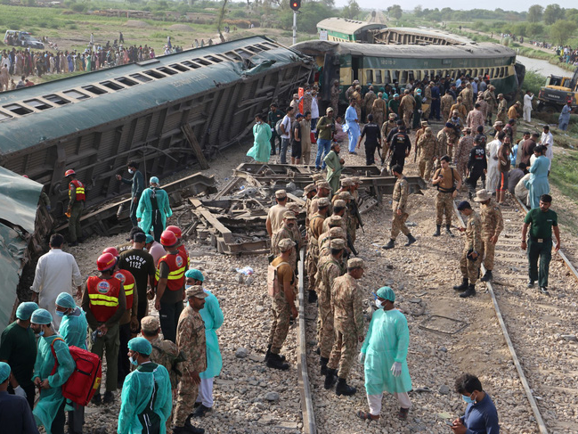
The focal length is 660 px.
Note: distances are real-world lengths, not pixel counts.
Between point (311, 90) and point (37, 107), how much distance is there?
30.2ft

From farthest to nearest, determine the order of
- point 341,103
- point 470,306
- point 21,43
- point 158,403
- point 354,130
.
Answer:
point 21,43 → point 341,103 → point 354,130 → point 470,306 → point 158,403

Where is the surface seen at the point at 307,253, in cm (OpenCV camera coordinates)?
(29, 56, 1020)

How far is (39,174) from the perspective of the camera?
12.7m

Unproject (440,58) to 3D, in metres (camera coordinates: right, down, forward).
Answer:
(6.23, -6.52, 27.23)

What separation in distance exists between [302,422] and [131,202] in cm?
719

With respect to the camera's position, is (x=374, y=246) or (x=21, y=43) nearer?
(x=374, y=246)

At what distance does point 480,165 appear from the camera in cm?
1538

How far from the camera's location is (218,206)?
13690mm

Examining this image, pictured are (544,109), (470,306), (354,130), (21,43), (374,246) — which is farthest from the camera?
(21,43)

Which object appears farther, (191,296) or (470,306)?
(470,306)

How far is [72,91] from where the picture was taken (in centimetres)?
1468

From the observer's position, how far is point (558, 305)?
36.1 feet

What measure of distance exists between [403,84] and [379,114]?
6265 millimetres

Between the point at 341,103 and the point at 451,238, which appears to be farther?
the point at 341,103

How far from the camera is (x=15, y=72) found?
32636 mm

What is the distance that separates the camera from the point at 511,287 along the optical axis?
11.6m

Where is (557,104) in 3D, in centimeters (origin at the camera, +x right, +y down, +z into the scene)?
(1337, -560, 3312)

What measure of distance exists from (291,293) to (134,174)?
5.38 meters

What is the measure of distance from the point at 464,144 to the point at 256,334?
894 centimetres

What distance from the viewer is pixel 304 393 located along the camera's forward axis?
292 inches

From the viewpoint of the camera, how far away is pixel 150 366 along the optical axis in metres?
5.33

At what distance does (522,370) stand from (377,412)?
8.14 feet
